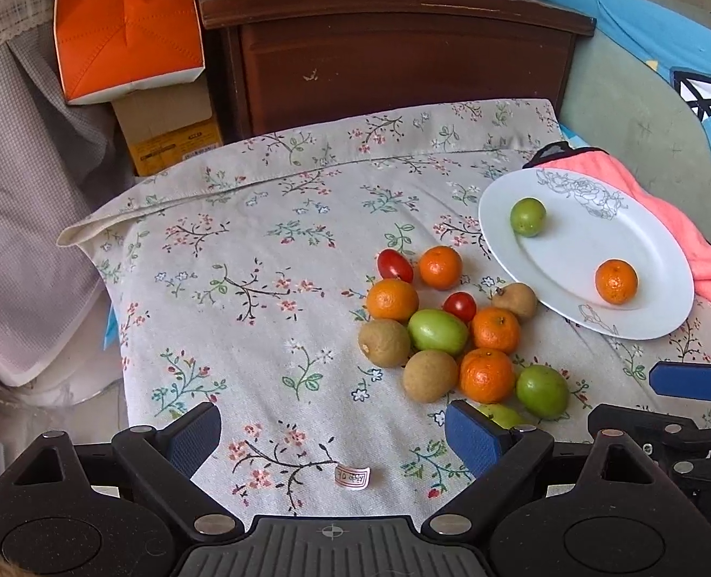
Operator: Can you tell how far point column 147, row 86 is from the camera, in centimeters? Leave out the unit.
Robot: 37.0
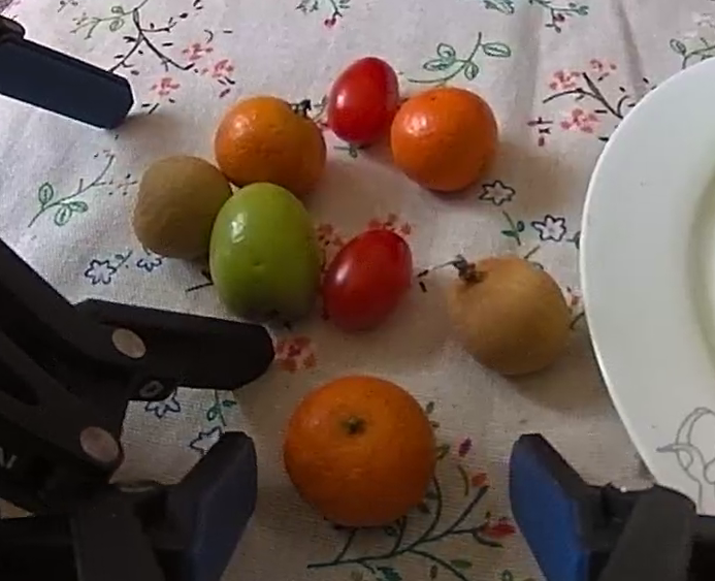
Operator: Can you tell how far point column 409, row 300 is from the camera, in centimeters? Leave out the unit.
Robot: 19.4
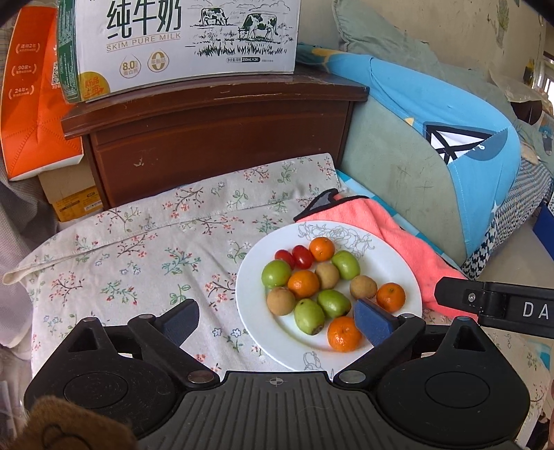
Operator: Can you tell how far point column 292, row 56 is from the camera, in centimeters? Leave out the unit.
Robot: 35.5
